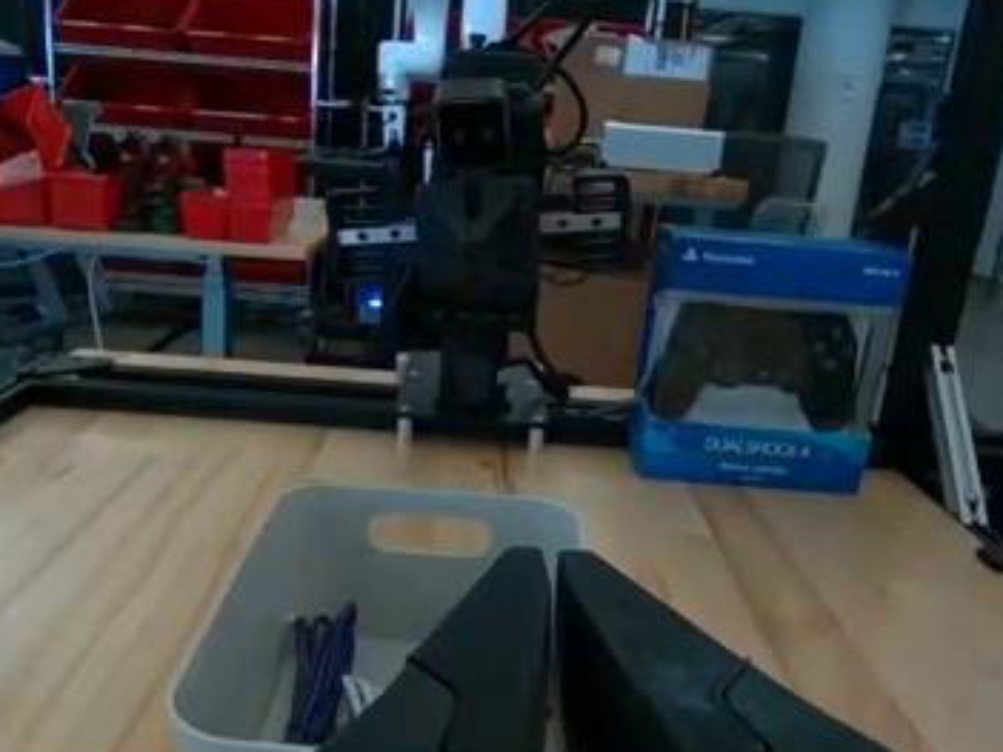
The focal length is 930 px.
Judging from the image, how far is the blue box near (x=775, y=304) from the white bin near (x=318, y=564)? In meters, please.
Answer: About 0.416 m, straight-line.
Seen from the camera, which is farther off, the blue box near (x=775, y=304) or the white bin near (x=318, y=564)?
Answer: My answer is the blue box.
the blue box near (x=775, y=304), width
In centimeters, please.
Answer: Approximately 18.8 cm.
